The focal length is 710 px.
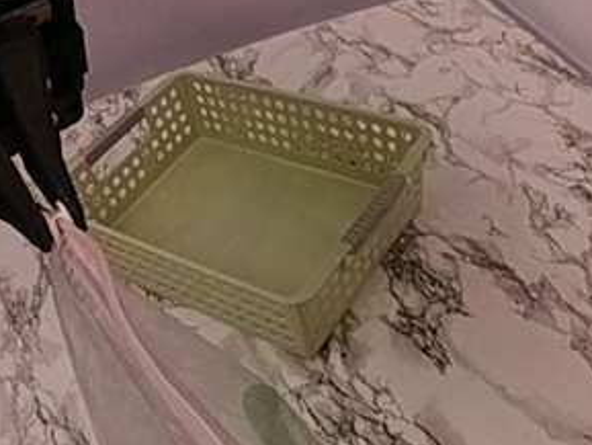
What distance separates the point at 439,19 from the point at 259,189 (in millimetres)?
368

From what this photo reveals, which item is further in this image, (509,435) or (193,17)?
(193,17)

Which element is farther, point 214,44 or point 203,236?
point 214,44

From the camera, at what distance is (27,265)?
0.678m

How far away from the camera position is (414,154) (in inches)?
21.92

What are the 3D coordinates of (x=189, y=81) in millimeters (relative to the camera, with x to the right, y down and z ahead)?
(-110, -145, 714)

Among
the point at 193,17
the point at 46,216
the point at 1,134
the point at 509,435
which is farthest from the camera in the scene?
the point at 193,17

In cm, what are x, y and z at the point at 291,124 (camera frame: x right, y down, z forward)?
(-0.5, -9.4, 67.8)

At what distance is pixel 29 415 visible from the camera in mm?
547

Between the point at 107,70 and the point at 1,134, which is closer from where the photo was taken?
the point at 1,134

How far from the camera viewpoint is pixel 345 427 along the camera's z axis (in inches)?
19.18

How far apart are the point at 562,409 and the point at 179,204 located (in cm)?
40.7

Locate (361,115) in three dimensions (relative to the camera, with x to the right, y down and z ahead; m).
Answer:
(0.056, -0.094, 0.616)

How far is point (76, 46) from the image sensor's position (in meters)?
0.299

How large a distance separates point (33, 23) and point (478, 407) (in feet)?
1.249

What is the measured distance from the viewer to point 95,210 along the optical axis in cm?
66.2

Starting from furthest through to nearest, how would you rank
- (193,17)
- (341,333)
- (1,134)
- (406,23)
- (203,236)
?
(193,17), (406,23), (203,236), (341,333), (1,134)

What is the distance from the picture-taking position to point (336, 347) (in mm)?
539

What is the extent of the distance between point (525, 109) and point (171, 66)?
49.6 centimetres

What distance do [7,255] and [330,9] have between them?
57.0cm

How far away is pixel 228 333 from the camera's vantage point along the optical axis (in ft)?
1.860

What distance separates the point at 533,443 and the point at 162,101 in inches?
18.87

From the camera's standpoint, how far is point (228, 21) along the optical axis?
95.8 centimetres
